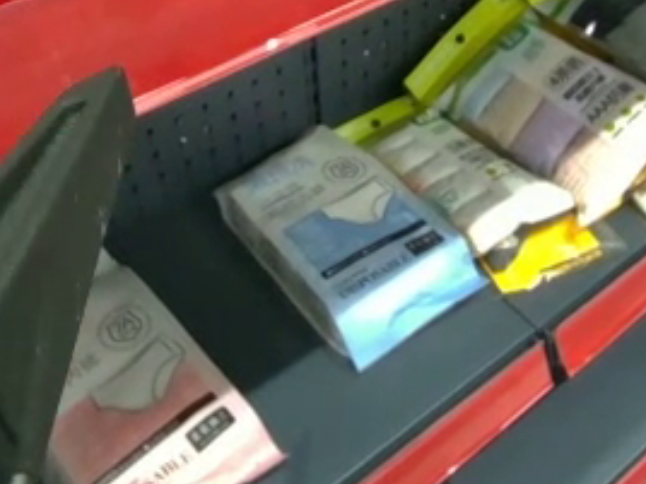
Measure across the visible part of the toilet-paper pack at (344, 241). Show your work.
True size: about 12.9 cm
Edge pixels: (287, 290), (409, 188)
Apparent size = sqrt((409 - 287)^2 + (290 - 188)^2) = 159 px
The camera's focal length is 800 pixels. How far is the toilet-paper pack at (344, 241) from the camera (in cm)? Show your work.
Distance = focal length * true size / apparent size = 800 * 12.9 / 159 = 64.9 cm
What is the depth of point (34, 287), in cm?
9.1
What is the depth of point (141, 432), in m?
0.506
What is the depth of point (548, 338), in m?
0.604
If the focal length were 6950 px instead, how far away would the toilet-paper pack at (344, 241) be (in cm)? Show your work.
Distance = focal length * true size / apparent size = 6950 * 12.9 / 159 = 563.9 cm
